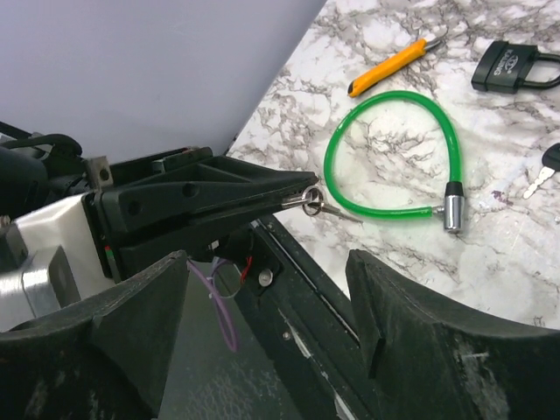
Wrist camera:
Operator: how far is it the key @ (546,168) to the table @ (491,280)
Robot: 12.9 cm.
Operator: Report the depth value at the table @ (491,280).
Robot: 35.3 cm.
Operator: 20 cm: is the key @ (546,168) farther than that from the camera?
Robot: Yes.
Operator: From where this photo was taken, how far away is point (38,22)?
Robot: 54.2 cm.
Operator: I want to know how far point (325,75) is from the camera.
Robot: 63.0 cm.
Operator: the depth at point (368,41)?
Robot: 58.2 cm.
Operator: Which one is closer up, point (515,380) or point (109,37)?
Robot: Point (515,380).
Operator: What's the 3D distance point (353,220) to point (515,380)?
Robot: 44.5 cm.
